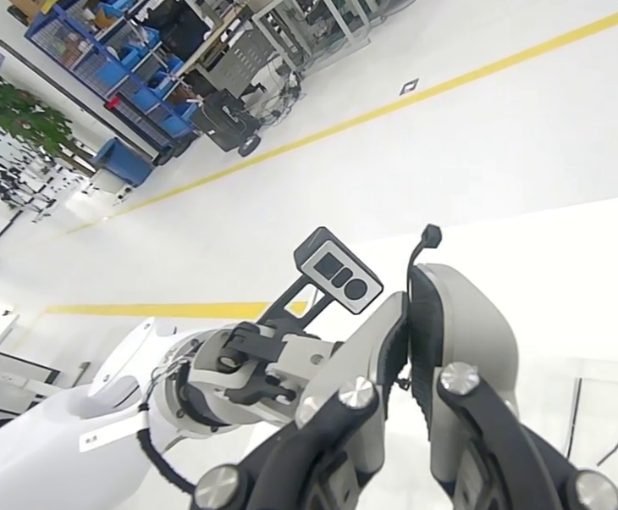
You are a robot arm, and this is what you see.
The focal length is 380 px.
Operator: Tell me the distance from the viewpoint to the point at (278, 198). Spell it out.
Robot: two hundred eighty-one centimetres
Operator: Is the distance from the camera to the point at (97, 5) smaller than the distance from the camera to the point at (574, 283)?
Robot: nope
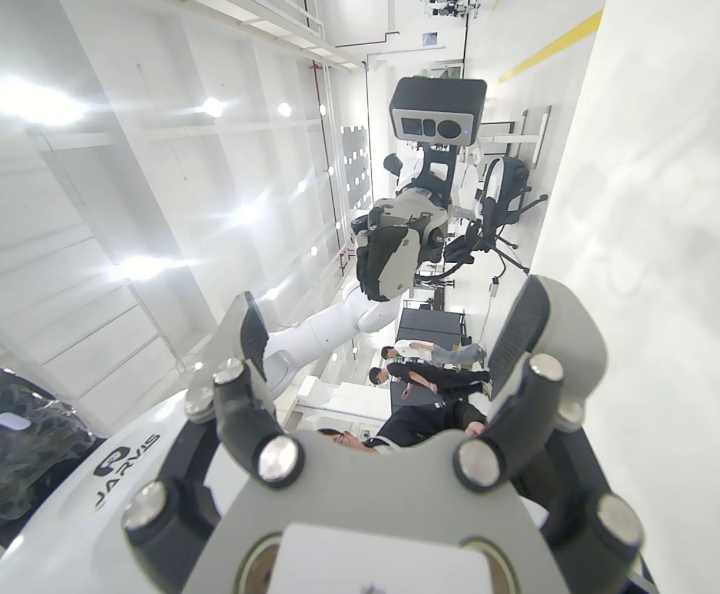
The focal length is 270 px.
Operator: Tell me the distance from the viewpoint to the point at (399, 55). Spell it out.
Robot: five hundred seventeen centimetres
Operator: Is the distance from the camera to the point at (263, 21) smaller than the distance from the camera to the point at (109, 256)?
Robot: nope
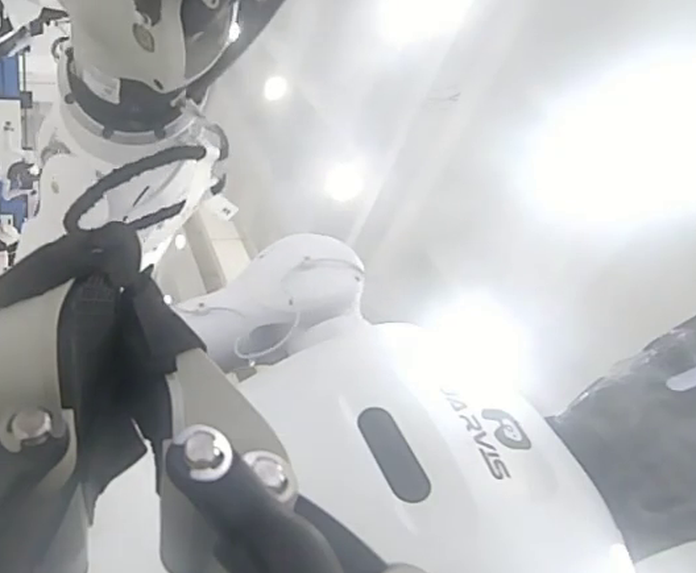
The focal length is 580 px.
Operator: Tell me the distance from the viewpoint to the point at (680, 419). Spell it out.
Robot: fifty-seven centimetres
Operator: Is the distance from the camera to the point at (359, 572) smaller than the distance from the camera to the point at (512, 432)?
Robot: yep
